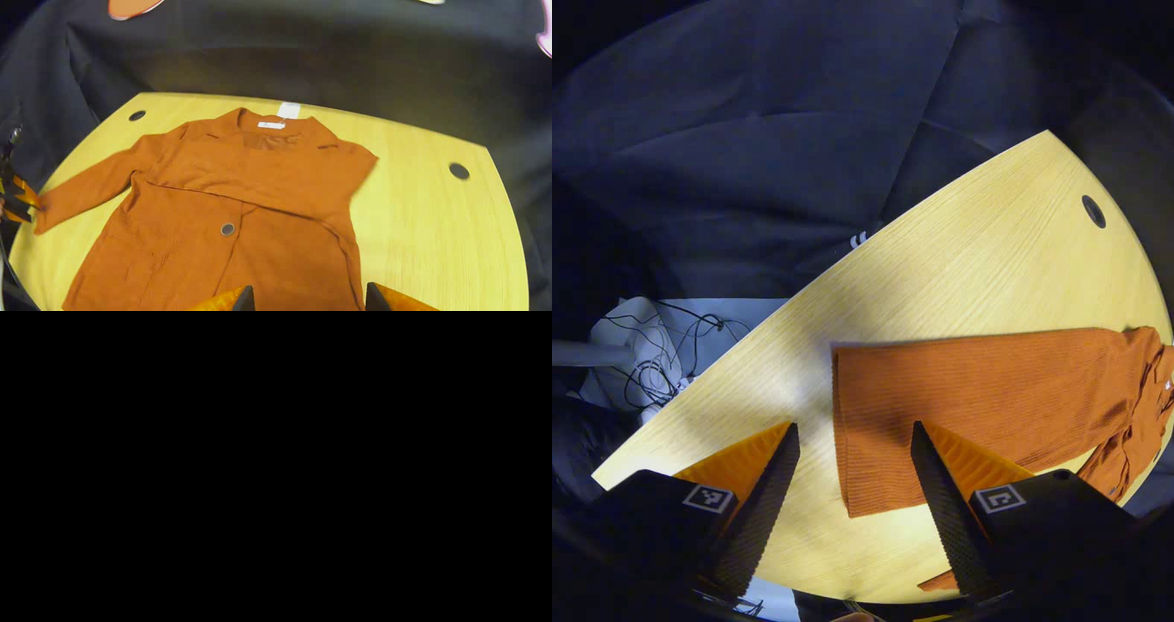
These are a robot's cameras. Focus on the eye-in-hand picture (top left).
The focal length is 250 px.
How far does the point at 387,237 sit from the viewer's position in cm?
30.8

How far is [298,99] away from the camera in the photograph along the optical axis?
23.10 inches

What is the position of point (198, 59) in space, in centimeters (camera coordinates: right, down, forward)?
(-19.4, -27.1, 52.3)

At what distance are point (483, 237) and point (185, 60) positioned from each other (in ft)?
2.556

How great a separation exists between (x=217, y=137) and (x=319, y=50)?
0.289 meters

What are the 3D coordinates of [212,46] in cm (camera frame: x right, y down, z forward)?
(-15.2, -28.8, 48.7)

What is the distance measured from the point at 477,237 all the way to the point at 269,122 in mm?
497

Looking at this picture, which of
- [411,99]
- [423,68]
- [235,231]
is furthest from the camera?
[411,99]

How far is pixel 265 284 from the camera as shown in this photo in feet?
0.819

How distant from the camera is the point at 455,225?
313mm

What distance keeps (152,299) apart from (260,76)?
538 mm

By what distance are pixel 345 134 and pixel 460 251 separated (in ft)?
1.159

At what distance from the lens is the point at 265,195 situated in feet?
1.178

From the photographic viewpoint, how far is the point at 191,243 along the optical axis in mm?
295

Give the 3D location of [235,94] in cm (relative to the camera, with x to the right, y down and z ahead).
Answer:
(-11.3, -18.8, 62.7)

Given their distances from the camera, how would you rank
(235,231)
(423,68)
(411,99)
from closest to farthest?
(235,231)
(423,68)
(411,99)

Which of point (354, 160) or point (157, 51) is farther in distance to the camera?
point (157, 51)

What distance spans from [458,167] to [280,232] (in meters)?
0.430

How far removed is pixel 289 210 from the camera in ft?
1.100

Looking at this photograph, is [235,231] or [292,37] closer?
[235,231]

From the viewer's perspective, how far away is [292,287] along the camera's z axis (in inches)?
9.71

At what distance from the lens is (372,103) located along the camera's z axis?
1.720ft
